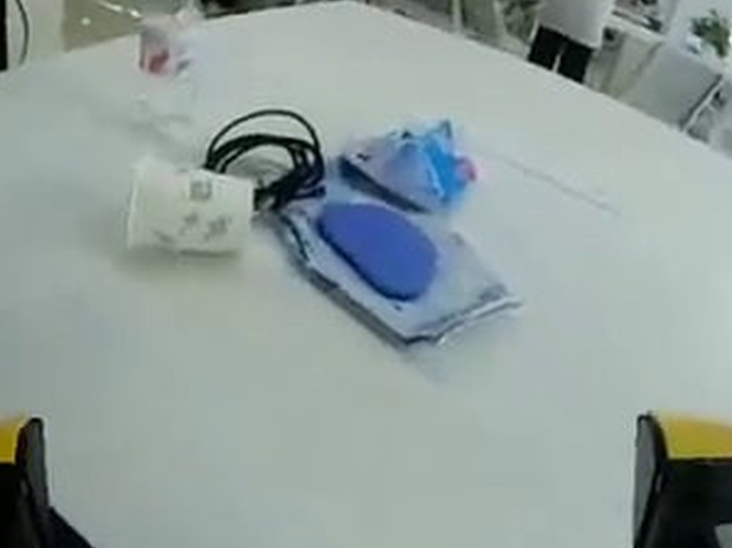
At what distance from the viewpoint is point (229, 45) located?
72.8 cm

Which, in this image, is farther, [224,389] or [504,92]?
[504,92]

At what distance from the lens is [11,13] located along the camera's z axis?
150.5cm

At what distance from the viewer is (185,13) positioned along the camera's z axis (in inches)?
16.35

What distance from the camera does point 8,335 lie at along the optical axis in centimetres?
26.1

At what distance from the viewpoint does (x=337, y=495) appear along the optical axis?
9.84 inches

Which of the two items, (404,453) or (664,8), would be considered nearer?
(404,453)

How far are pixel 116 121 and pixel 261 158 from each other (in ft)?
0.543

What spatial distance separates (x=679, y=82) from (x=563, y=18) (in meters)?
1.314

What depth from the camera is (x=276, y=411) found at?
0.282m

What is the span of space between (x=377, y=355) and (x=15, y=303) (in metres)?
0.238

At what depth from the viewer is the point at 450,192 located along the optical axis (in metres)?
0.468

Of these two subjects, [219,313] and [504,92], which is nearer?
[219,313]

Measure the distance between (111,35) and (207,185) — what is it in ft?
10.511

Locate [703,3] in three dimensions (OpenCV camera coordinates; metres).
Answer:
(3.628, -2.652, 4.052)

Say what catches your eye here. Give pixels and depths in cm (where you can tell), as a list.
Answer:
- white table (573,433): 31.0 cm
- crumpled blue packet (408,163): 44.0 cm
- clear sleeve (465,291)
- upright water bottle (168,55)
- coiled black cable (256,138)

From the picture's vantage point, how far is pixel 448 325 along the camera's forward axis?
1.100ft

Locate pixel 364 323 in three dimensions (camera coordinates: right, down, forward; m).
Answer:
(-0.001, 0.033, 0.351)
